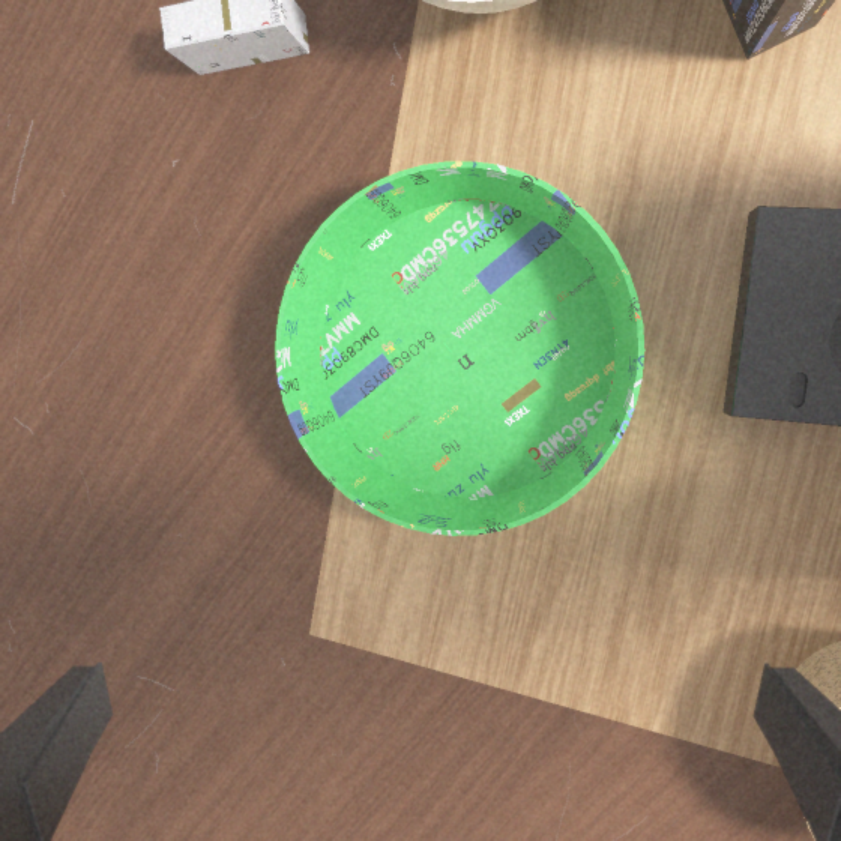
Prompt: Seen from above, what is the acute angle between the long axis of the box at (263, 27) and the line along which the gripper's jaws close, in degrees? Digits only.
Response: 5

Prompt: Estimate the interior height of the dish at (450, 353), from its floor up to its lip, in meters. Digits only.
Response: 0.03

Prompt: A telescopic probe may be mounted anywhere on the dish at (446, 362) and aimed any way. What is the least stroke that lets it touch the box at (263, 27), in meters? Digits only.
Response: 0.08

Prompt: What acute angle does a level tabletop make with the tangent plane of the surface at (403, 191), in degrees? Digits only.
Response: 80

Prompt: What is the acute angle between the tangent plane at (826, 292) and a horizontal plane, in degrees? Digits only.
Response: 0

